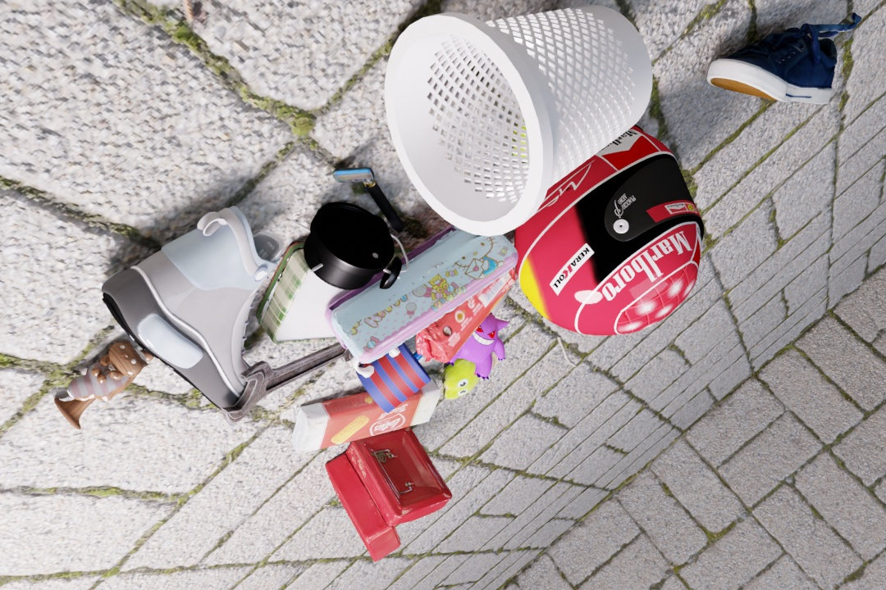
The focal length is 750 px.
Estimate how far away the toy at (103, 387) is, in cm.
74.5
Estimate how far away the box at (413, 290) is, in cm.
84.0
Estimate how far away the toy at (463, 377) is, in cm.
122.5
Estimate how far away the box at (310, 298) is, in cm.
87.2
